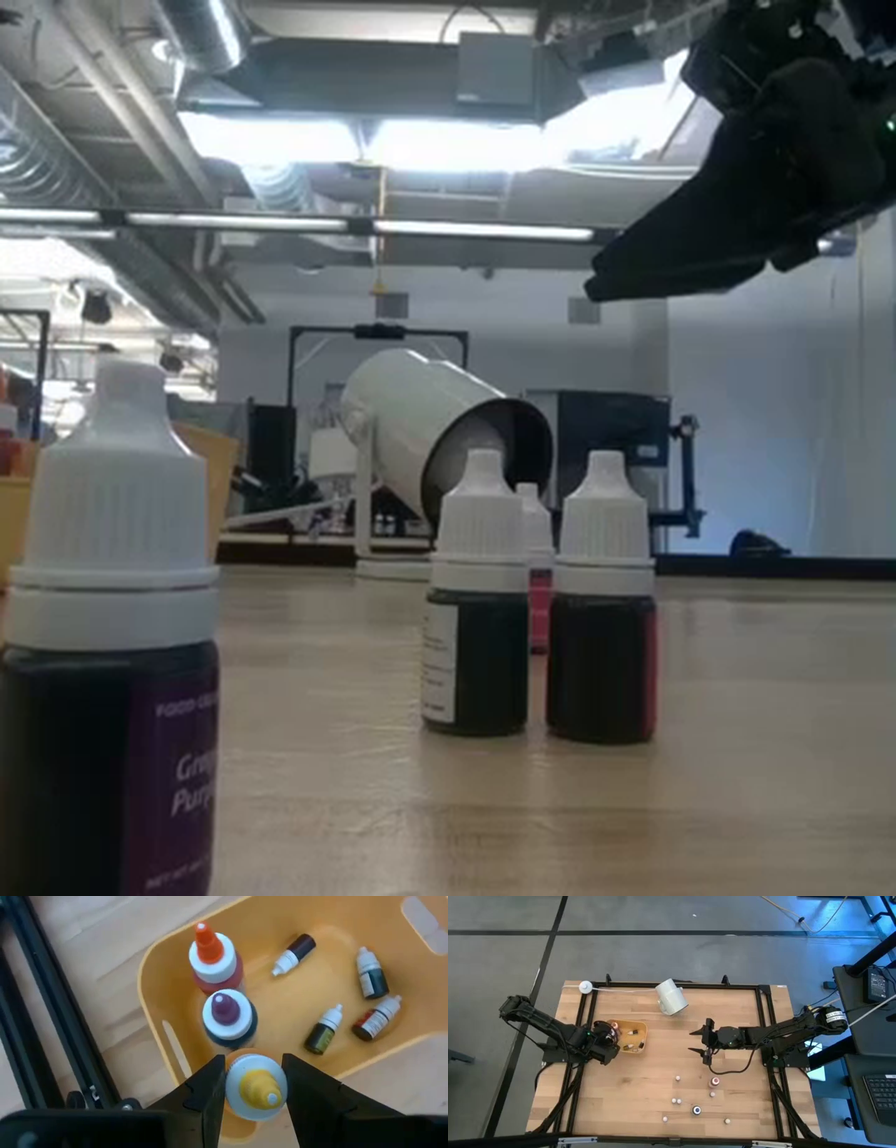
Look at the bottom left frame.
Find the distance between the orange cap at (x=209, y=955) and the camera. In inches, please. No need to be exact. Answer: I'd estimate 5 inches.
How far does the camera sit from the purple cap at (x=227, y=1015)? In inches, please. No need to be exact. Answer: Its depth is about 4 inches.
Calculate the distance from the yellow-capped food coloring bottle at (x=255, y=1086) to the orange cap at (x=209, y=955). In inches, please. No need to be exact. Answer: Estimated: 3 inches.
Quick one: is the purple cap at (x=227, y=1015) under 1 inch wide? Answer: yes
